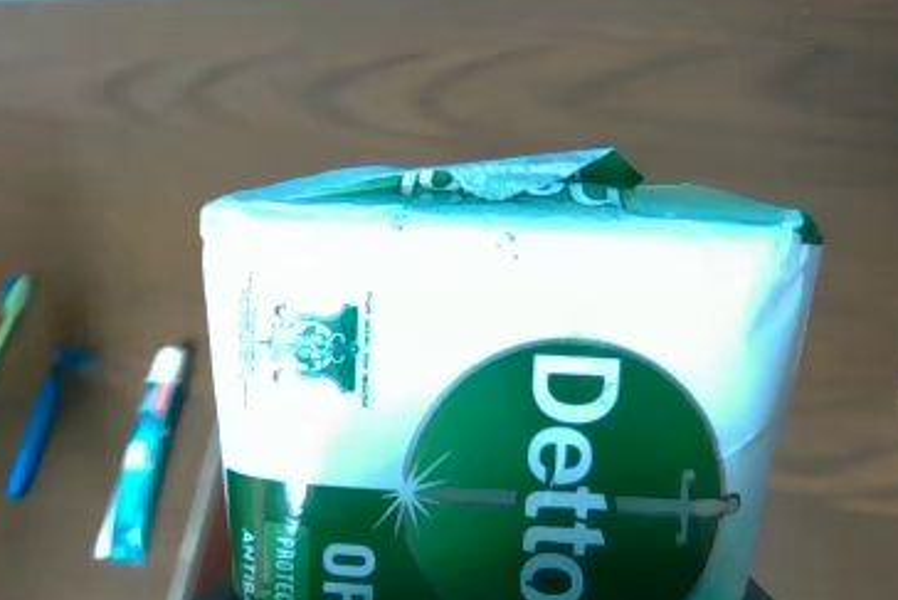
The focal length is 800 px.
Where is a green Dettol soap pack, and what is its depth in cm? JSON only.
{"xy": [506, 327], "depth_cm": 6.4}
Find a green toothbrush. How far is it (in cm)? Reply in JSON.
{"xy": [18, 287], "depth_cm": 62.5}
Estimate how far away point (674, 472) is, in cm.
6.6
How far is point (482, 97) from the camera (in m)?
0.565
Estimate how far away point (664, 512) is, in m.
0.067
